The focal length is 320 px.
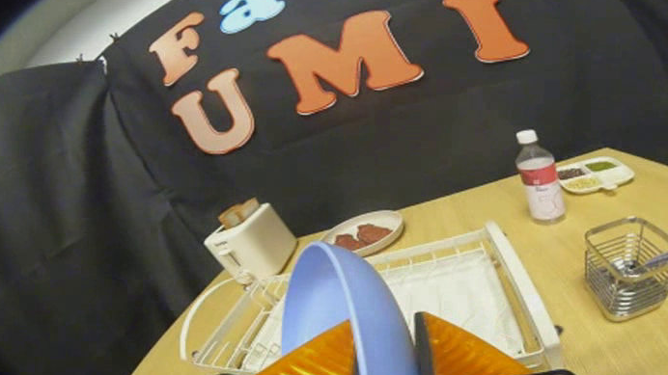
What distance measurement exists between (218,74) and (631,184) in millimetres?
1017

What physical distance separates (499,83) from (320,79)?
1.438 feet

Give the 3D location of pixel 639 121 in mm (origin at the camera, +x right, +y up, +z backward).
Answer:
(838, 241, -554)

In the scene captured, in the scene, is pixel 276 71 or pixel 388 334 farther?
pixel 276 71

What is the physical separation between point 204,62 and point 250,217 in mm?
539

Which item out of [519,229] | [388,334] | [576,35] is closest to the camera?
[388,334]

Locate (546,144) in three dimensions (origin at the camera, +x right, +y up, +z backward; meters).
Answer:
(0.535, 0.139, -0.668)

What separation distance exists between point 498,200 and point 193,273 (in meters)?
0.958

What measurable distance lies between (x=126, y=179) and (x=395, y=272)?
89.2 cm

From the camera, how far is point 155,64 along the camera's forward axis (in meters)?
0.828

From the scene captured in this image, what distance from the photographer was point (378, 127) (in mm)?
762

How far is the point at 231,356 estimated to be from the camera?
1.272 feet

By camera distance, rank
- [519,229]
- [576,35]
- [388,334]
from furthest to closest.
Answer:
[576,35]
[519,229]
[388,334]

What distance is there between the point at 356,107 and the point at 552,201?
20.31 inches

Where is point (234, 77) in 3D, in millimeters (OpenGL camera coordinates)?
(-283, 347, -796)

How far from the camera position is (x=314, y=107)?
0.779 m

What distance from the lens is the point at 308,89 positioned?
0.765 m

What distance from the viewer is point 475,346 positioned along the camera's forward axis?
0.090 meters

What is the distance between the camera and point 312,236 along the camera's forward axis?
2.748ft

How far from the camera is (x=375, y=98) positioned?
2.423 ft

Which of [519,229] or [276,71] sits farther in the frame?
[276,71]

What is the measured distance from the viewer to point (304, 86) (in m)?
0.765

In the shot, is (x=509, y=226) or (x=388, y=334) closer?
(x=388, y=334)
